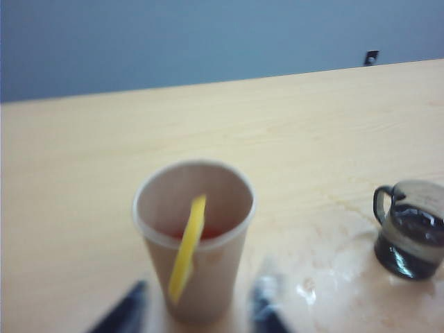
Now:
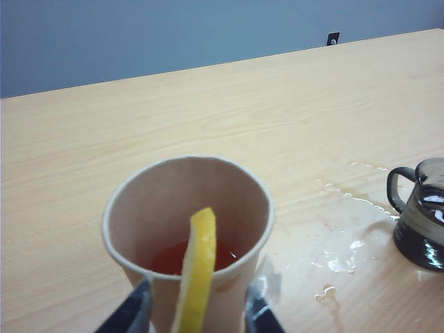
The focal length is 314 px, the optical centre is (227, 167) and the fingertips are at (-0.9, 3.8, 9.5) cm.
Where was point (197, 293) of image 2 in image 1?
[186, 252]
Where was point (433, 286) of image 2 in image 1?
[402, 291]
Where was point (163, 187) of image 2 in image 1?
[179, 183]
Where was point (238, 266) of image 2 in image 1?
[222, 242]
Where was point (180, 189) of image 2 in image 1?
[191, 186]
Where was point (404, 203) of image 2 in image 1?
[384, 217]
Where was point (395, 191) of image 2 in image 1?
[380, 207]
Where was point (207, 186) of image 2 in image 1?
[212, 186]
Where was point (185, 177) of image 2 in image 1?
[196, 177]
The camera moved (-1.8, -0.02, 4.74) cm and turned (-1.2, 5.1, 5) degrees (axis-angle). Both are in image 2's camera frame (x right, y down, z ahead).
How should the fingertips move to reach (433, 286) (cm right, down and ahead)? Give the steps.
Match in image 1: (402, 291)
Lens distortion: small
With the camera's turn undone = (402, 291) rotated by (1.2, -5.1, -5) degrees = (375, 264)
Parallax in x = 375 - 433 = -58 px
Pixels from centre = 375 - 227 = 148 px
Depth = (focal length * move right - pixels from centre * move ahead) / parallax = (314 * (-1.8) - 148 * 4.74) / (-58) = (-565.2 - 701.52) / (-58) = -1266.72 / (-58) = 21.8 cm
Right of the camera = (x - centre x) * depth / focal length = (433 - 227) * 21.8 / 314 = 14.3 cm
Down from the camera = (y - centre y) * depth / focal length = (286 - 167) * 21.8 / 314 = 8.3 cm
Offset = (right, down, depth) - fingertips = (14.3, 8.3, 21.8) - (-0.9, 3.8, 9.5) = (15.2, 4.5, 12.3) cm
If I closed now, would that point be between the fingertips? no
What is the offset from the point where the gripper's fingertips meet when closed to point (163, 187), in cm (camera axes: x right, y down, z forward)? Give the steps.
Match in image 1: (179, 183)
Lens distortion: small, but the parallax is too slight for a reliable depth
Depth: about 16.8 cm
Right of the camera = (x - centre x) * depth / focal length = (163 - 227) * 16.8 / 314 = -3.4 cm
Down from the camera = (y - centre y) * depth / focal length = (187 - 167) * 16.8 / 314 = 1.1 cm
Offset = (right, down, depth) - fingertips = (-3.4, 1.1, 16.8) - (-0.9, 3.8, 9.5) = (-2.5, -2.7, 7.3) cm
If I closed now, would that point be between the fingertips? no
